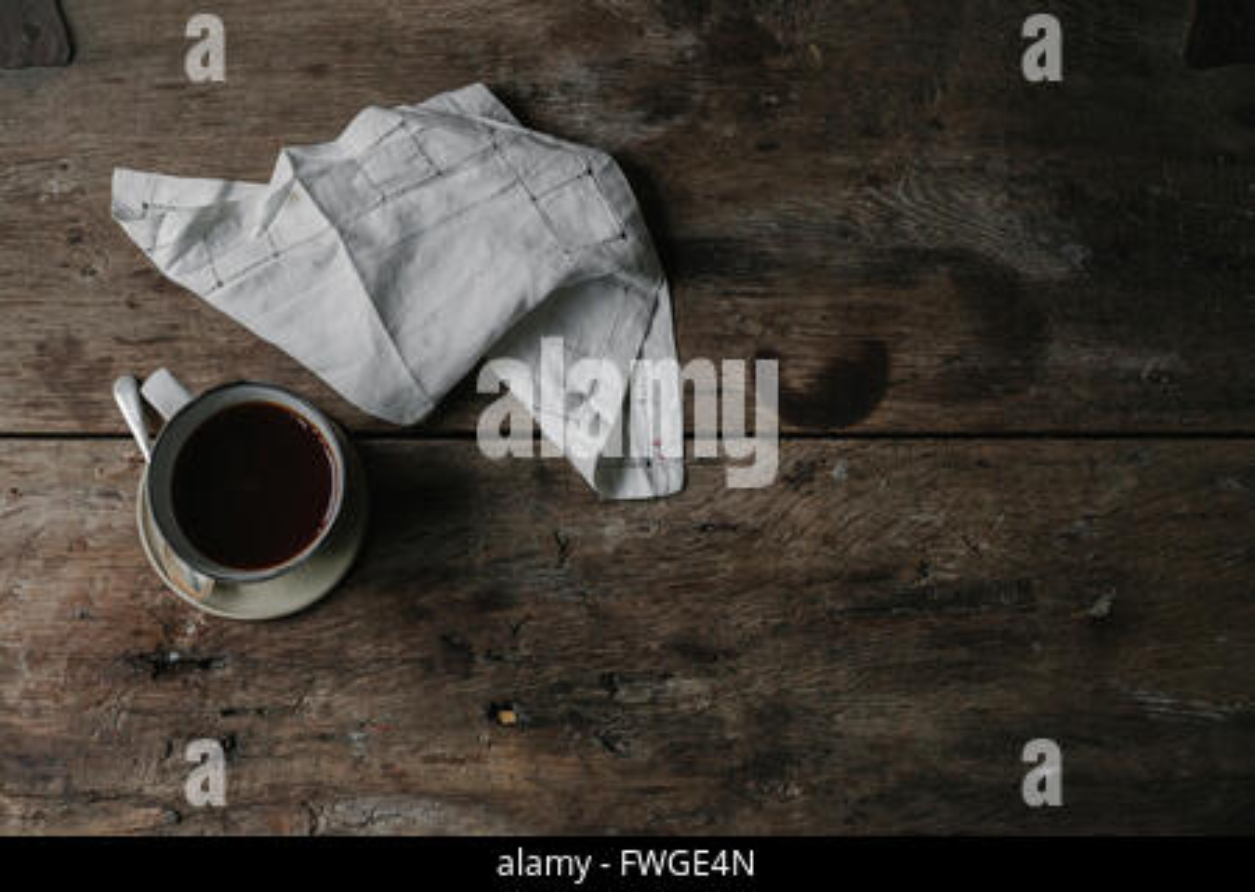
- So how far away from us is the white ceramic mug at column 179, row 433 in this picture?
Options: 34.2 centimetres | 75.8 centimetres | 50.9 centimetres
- 75.8 centimetres
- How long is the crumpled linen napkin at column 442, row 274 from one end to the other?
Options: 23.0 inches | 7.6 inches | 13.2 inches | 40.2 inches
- 13.2 inches
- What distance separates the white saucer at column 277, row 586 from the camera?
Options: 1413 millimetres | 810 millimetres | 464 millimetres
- 810 millimetres
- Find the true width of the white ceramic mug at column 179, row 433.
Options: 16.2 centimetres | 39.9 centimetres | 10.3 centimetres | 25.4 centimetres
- 10.3 centimetres
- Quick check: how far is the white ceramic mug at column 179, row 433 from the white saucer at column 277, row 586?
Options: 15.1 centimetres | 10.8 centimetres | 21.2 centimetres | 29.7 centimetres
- 10.8 centimetres
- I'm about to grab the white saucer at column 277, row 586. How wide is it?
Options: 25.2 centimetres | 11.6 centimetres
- 11.6 centimetres
